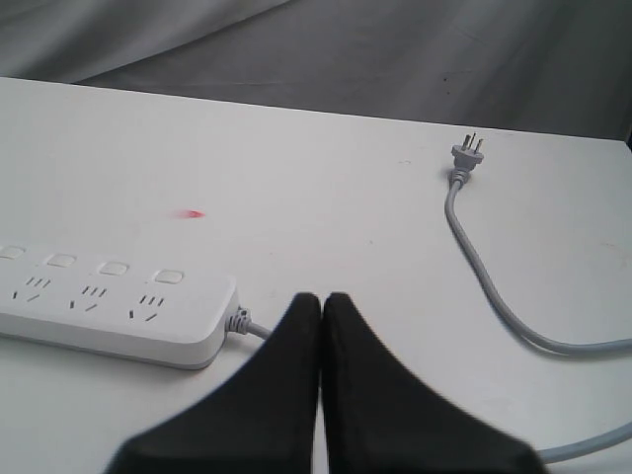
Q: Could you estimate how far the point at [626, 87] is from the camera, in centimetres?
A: 111.1 centimetres or so.
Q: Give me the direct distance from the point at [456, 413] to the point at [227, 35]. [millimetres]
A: About 1202 millimetres.
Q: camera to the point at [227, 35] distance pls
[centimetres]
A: Roughly 115.6 centimetres.
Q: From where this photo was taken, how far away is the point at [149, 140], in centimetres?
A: 59.1 centimetres.
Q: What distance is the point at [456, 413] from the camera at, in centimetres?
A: I'd estimate 6.7 centimetres.
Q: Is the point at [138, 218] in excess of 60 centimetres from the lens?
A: No
